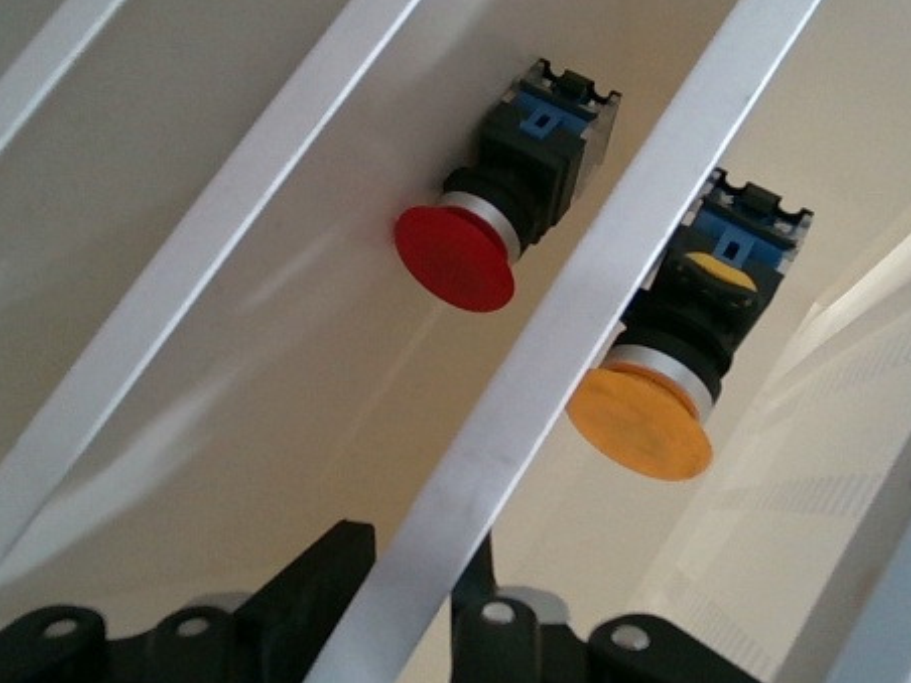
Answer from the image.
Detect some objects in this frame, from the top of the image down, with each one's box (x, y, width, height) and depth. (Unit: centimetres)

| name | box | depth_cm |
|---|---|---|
| red push button | [395, 206, 119, 106] | 22.1 |
| orange push button | [566, 363, 147, 117] | 19.8 |

